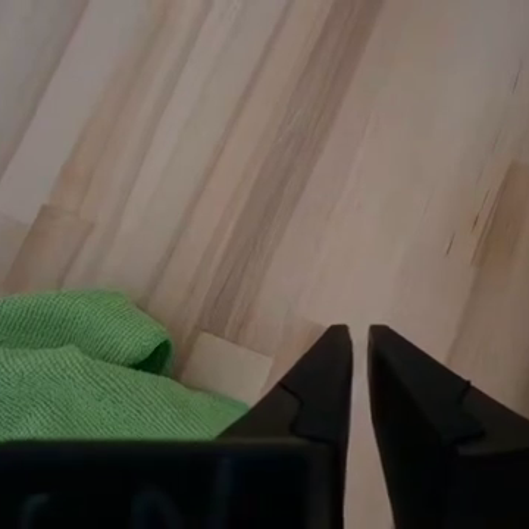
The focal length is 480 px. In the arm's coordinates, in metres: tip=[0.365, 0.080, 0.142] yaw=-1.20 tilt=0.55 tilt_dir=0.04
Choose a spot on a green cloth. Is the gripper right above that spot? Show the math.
Green cloth: at (11, 384)
Where the gripper would land: (287, 350)
Offset right in the picture ≈ -0.114 m
Offset up in the picture ≈ -0.012 m
Picture right, in the arm's axes = (cos(yaw), sin(yaw)) = (cos(-1.20), sin(-1.20)) = (0.362, -0.932)
Picture up, in the arm's axes = (-sin(yaw), cos(yaw)) = (0.932, 0.362)
Move = offset right × picture right + offset up × picture up = -0.114 × (0.362, -0.932) + (-0.012) × (0.932, 0.362) = (-0.052, 0.102) m
New position = tip + move = (0.365, 0.080) + (-0.052, 0.102) = (0.313, 0.182) m
Distance to move = √((-0.052)² + 0.102²) = 0.114 m
Lined up (within 0.02 m)? 0.114 ≥ 0.02, so no
